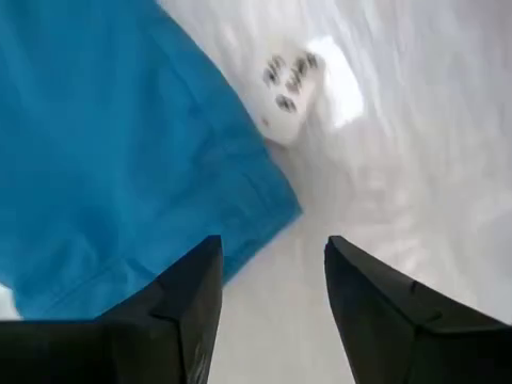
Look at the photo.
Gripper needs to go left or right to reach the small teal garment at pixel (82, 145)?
left
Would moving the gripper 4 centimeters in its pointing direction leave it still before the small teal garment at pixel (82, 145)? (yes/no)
yes
